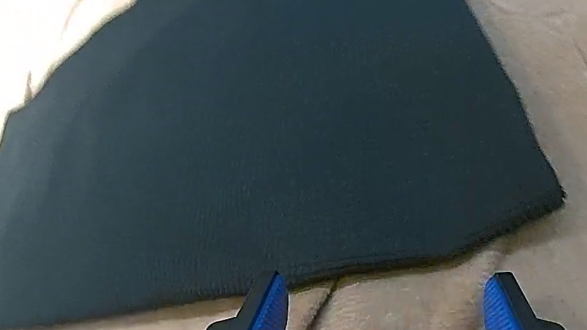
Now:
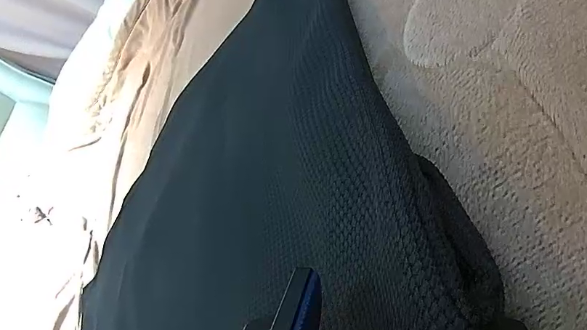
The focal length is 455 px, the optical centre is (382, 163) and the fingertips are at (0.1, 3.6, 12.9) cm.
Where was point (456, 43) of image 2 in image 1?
[532, 3]
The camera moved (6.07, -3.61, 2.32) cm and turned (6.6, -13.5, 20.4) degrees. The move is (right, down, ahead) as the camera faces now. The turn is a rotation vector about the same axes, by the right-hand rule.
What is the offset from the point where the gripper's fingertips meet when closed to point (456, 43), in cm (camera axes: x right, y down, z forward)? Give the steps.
Same point in image 1: (532, 3)
Lens distortion: significant, but it mostly cancels in the depth
Corrected for the turn = (532, 3) rotated by (-6.6, 13.5, -20.4) degrees = (589, -16)
Parallax in x = 589 - 456 = 133 px
Pixels from centre = 589 - 382 = 207 px
Depth = (focal length · move right - pixels from centre · move ahead) / parallax = (455 · 6.07 - 207 · 2.32) / 133 = (2761.85 - 480.24) / 133 = 2281.61 / 133 = 17.2 cm
Right of the camera ≈ 2.9 cm
Down from the camera ≈ -4.7 cm
From the fingertips = (right, down, depth) - fingertips = (2.9, -4.7, 17.2) - (0.1, 3.6, 12.9) = (2.8, -8.3, 4.3) cm
Between the fingers? no
